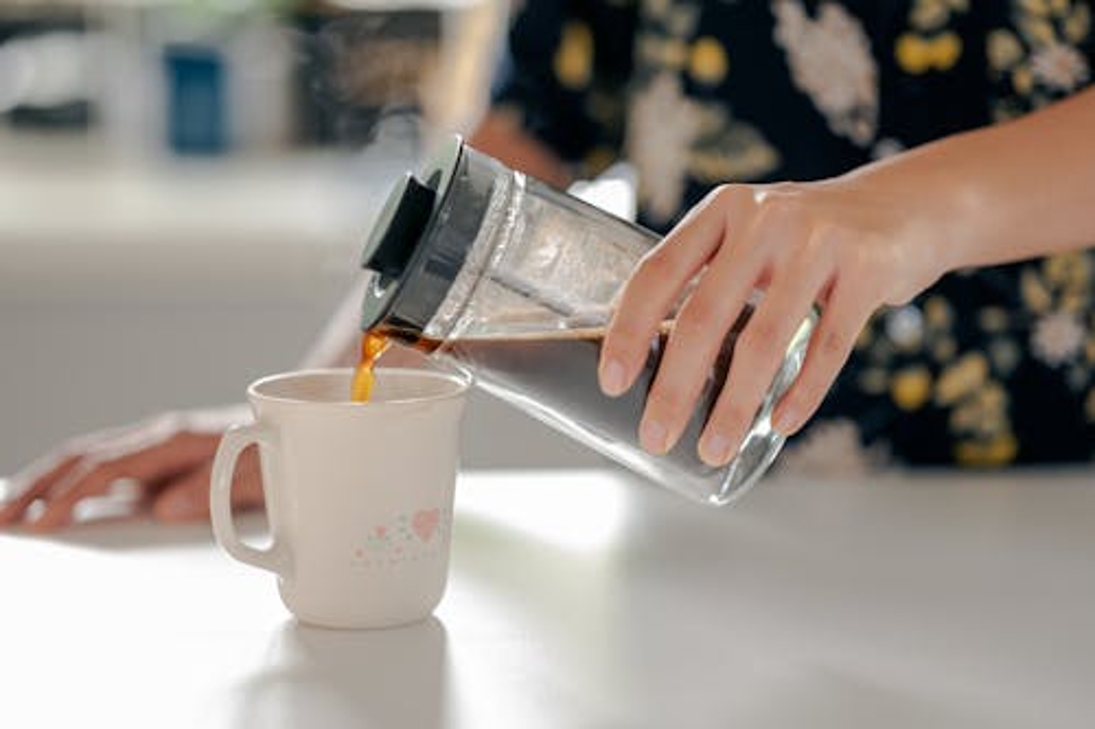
I'd like to know the width of the clear glass pitcher @ <542, 309>. Answer in mm.
Answer: It measures about 80 mm.
How far does the clear glass pitcher @ <542, 309> extend at its longest? Answer in mm.
Answer: 173 mm.
Could you estimate how far the black lid @ <412, 248> is from the camera? Answer in mm.
Answer: The black lid @ <412, 248> sits about 950 mm away.
What is the longest measurement of the black lid @ <412, 248>? Answer in mm.
Answer: About 70 mm, I think.
Estimate the white ceramic mug @ <351, 491>'s real width, not how big it looks in the image. Answer in mm.
Answer: I'd say 98 mm.
Estimate the camera's range to the white ceramic mug @ <351, 491>. Answer in mm.
Answer: The depth is 1008 mm.
